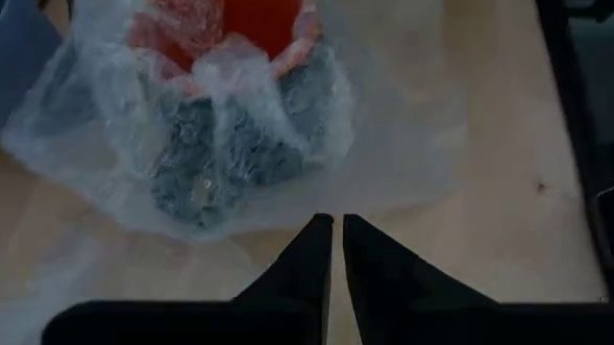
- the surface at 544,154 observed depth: 23.0 cm
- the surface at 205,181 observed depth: 14.3 cm
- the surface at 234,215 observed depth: 16.1 cm
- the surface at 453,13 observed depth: 29.1 cm
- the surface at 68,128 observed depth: 18.0 cm
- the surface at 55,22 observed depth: 30.9 cm
